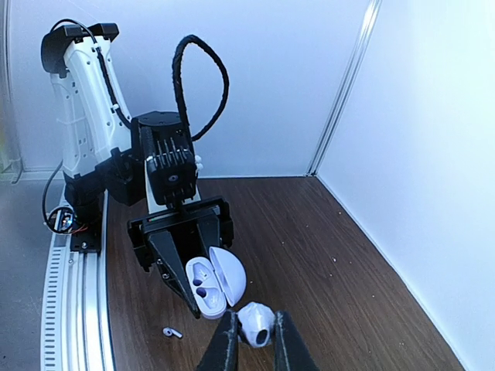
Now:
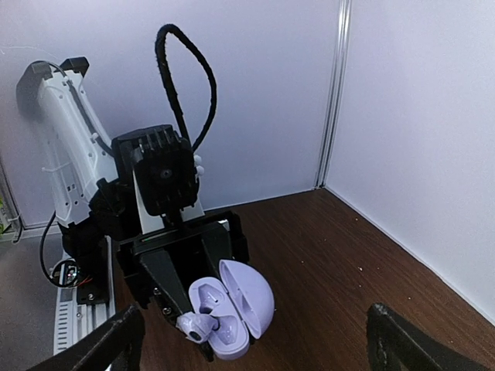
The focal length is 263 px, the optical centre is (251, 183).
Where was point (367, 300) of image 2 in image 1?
[335, 289]
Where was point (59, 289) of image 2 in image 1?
[54, 234]
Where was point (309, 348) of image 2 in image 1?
hidden
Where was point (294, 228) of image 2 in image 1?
[280, 209]
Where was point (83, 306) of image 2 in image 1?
[76, 253]
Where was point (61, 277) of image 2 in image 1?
[56, 223]
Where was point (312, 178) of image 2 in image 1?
[305, 165]
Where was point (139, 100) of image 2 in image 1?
[157, 64]
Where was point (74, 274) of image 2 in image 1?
[70, 222]
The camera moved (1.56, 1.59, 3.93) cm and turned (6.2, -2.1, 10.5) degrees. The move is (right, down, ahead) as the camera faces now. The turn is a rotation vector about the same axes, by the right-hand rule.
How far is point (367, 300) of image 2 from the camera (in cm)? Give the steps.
Match in image 1: (335, 289)
Lens distortion: too large to triangulate
Estimated depth ≈ 47.3 cm
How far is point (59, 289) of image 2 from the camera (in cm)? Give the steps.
Match in image 1: (54, 234)
Lens distortion: too large to triangulate
Estimated depth ≈ 41.5 cm
